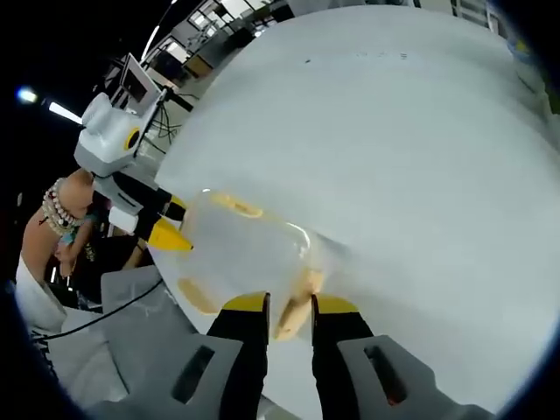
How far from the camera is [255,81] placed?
15.32 inches

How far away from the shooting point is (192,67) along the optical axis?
3267 mm

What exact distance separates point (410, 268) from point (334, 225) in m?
0.094

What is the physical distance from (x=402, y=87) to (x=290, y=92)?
0.675ft

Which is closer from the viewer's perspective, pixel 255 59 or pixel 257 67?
pixel 257 67

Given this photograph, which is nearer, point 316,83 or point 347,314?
point 347,314

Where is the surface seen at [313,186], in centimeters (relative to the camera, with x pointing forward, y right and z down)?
(22.1, 3.2, -3.1)

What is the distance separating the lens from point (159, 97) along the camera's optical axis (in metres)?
0.461

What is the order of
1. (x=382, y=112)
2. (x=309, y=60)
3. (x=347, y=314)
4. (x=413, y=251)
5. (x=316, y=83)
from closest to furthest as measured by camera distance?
(x=347, y=314) < (x=413, y=251) < (x=382, y=112) < (x=316, y=83) < (x=309, y=60)

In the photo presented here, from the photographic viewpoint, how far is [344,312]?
0.082m

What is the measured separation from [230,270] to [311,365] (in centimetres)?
16.8

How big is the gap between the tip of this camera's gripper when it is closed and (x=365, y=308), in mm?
81

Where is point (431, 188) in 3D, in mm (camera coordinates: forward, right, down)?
(150, 152, -25)

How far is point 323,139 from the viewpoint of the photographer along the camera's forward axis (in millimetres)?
233

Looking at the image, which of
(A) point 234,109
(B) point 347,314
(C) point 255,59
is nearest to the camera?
(B) point 347,314

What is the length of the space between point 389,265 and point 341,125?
186 millimetres

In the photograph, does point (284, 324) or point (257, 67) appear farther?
point (257, 67)

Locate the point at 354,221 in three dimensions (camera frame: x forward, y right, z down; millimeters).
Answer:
(185, 71, 10)

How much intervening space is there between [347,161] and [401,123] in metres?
0.092

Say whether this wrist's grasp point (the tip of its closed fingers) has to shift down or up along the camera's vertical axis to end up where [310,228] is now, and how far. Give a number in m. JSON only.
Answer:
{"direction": "up", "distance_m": 0.037}

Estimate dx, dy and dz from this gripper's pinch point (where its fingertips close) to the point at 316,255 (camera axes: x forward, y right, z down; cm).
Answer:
(6.8, 2.0, -0.9)

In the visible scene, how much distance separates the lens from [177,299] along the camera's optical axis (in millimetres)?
304

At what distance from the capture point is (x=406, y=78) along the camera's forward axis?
0.190 metres

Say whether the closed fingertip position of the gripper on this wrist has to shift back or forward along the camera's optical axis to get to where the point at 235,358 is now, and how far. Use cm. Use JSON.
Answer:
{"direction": "back", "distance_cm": 8.0}

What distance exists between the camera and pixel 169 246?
16.0cm

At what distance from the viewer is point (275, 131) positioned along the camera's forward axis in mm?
285

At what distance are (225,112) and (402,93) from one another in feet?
1.321
